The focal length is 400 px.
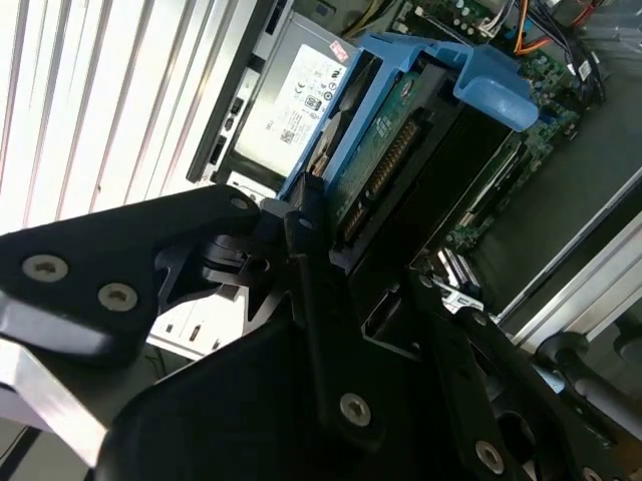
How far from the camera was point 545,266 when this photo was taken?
382 mm

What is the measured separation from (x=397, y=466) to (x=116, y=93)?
522 mm

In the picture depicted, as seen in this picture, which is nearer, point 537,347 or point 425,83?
point 425,83

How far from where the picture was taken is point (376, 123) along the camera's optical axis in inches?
5.59

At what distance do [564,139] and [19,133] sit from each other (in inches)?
26.16

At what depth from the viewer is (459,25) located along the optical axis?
1.337ft

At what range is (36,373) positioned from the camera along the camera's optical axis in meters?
0.063

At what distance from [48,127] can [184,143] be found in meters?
0.169

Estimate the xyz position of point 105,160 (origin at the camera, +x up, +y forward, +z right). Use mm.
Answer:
(101, 511, -276)

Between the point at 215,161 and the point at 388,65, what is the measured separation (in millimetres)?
215

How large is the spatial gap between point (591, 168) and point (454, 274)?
6.99 inches

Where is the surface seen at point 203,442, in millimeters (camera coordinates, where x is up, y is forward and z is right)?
(-29, 56, -17)

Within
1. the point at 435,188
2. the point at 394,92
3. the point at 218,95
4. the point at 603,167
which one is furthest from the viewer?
the point at 603,167

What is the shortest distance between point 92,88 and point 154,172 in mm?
118

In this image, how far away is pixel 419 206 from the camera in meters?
0.118

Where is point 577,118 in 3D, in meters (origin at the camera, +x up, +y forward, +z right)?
(0.138, 0.454, 0.298)

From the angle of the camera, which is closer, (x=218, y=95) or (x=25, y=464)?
(x=218, y=95)

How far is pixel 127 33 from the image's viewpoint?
1.440ft

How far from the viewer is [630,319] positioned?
2.514ft

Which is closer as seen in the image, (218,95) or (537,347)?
(218,95)

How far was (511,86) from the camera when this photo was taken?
9.9 centimetres

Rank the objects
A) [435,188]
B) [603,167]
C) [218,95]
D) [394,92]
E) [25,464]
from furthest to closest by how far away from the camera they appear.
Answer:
[25,464] > [603,167] > [218,95] > [394,92] > [435,188]

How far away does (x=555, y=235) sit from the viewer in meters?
0.398
